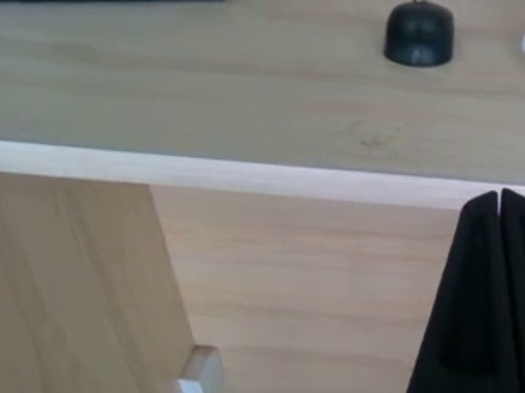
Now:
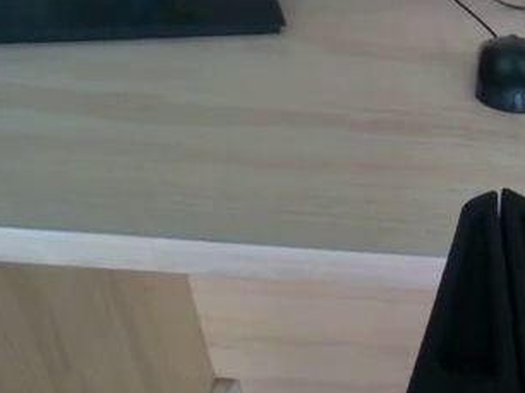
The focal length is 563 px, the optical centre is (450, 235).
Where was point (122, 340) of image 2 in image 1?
[98, 296]
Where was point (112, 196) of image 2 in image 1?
[38, 119]
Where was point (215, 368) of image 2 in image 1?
[194, 335]
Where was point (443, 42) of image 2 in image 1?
[370, 10]
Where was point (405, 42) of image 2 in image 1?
[338, 10]
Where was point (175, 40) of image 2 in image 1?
[128, 4]
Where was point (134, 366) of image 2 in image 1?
[110, 322]
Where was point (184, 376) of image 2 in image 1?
[162, 338]
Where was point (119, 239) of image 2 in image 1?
[36, 149]
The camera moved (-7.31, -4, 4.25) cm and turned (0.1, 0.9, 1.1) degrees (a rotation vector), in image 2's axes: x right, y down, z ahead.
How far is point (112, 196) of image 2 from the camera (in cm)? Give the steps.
In image 1: (38, 119)
Lens distortion: small
Without the rotation = (38, 119) rotated by (-0.1, -0.9, -1.1) degrees = (22, 127)
Shift in x = 22 - 112 = -90 px
Pixels from centre = 22 - 450 = -428 px
Depth = (focal length · move right - pixels from centre · move ahead) / shift = (563 · (-7.31) - (-428) · 4.25) / (-90) = (-4115.53 - (-1819)) / (-90) = -2296.53 / (-90) = 25.5 cm
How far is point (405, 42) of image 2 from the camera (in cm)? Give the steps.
In image 1: (338, 10)
Lens distortion: small
Without the rotation = (338, 10) rotated by (-0.1, -0.9, -1.1) degrees = (325, 13)
Shift in x = 325 - 405 = -80 px
Pixels from centre = 325 - 450 = -125 px
Depth = (focal length · move right - pixels from centre · move ahead) / shift = (563 · (-7.31) - (-125) · 4.25) / (-80) = (-4115.53 - (-531.25)) / (-80) = -3584.28 / (-80) = 44.8 cm
